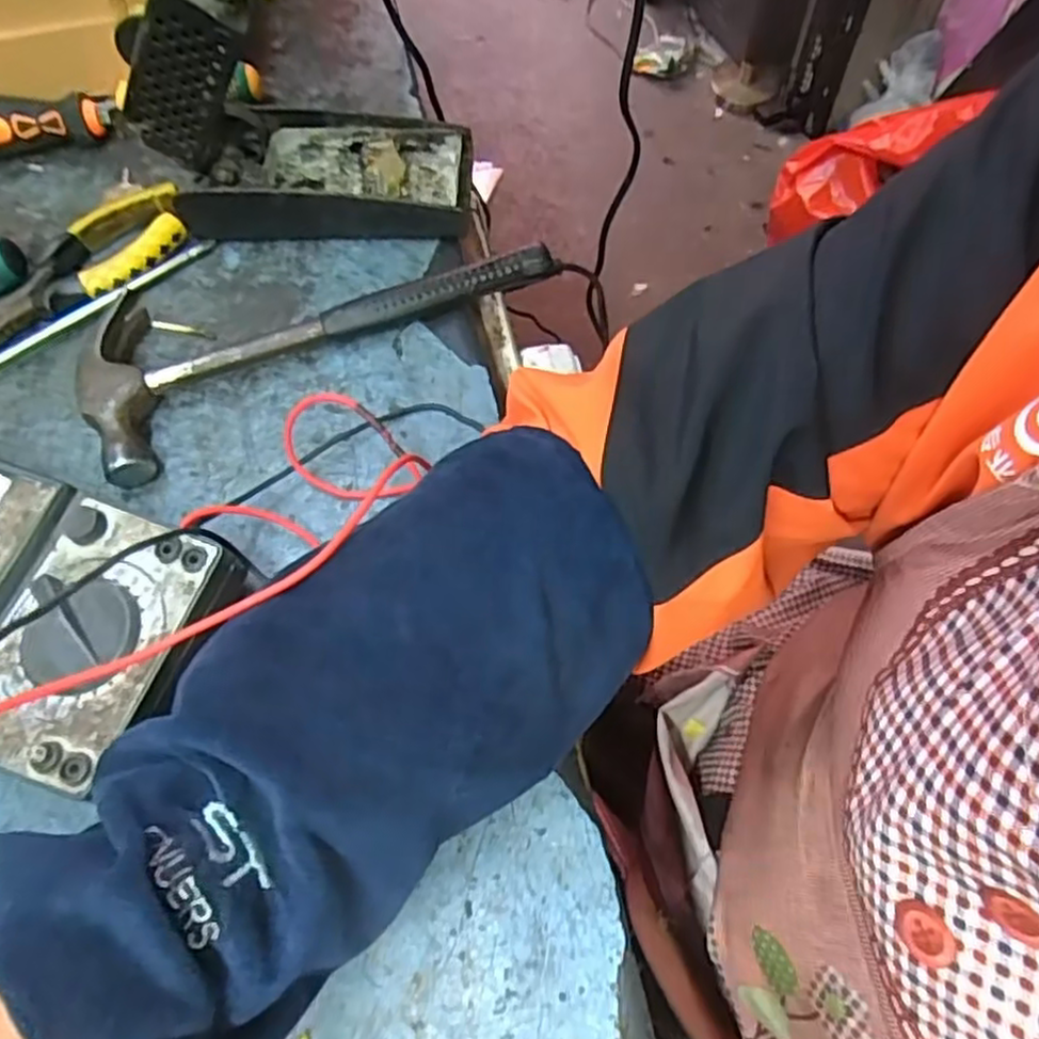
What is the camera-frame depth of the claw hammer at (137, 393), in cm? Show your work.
Edges: (104, 477), (550, 251)
Real size parallel to the image plane ~ 26.7 cm
Apparent size = sqrt((550 - 104)**2 + (477 - 251)**2) = 500 px
Focal length ~ 750 px
Depth = focal length * real size / apparent size = 750 * 26.7 / 500 = 40.0 cm
